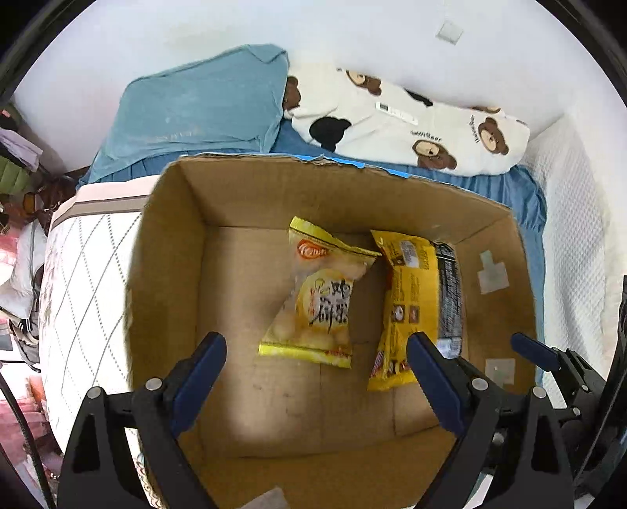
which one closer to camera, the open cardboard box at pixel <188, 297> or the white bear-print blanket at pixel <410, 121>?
Looking at the open cardboard box at pixel <188, 297> and the white bear-print blanket at pixel <410, 121>, what sits nearer the lens is the open cardboard box.

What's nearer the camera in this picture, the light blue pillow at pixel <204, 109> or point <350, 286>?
Of the light blue pillow at pixel <204, 109> and point <350, 286>, the one in front from the camera's view is point <350, 286>.

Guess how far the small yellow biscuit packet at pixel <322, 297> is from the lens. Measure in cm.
The small yellow biscuit packet at pixel <322, 297> sits 19.6 cm from the camera.

